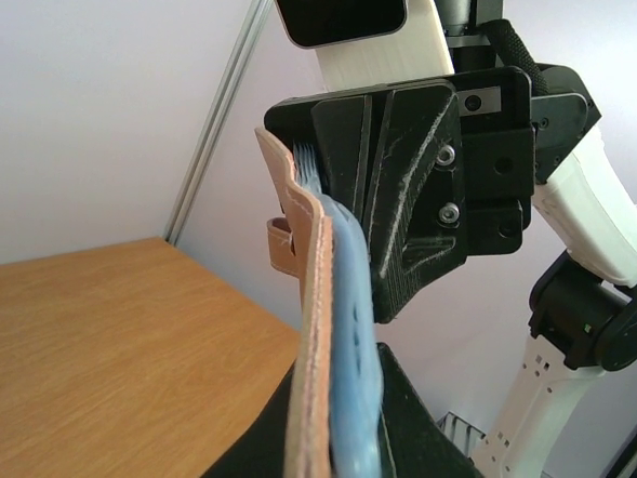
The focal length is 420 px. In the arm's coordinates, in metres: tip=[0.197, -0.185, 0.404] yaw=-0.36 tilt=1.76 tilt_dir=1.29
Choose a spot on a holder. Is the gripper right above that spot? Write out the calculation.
Holder: pixel (315, 284)
Where the gripper would land: below the image
Offset right in the image: about -0.016 m
Offset up in the image: about -0.015 m (as if seen from straight overhead; perspective puts the point's pixel above the landing spot)
Image right, in the arm's axes = (cos(yaw), sin(yaw)) = (cos(-0.36), sin(-0.36)) = (0.936, -0.352)
Image up, in the arm's axes = (-sin(yaw), cos(yaw)) = (0.352, 0.936)
Move = offset right * image right + offset up * image up = -0.016 * (0.936, -0.352) + (-0.015) * (0.352, 0.936) = (-0.020, -0.008) m
New position = tip + move = (0.197, -0.185) + (-0.020, -0.008) = (0.177, -0.193) m
Distance to move = sqrt((-0.020)^2 + (-0.008)^2) = 0.022 m
Lined up (within 0.02 m)? 0.022 >= 0.02, so no
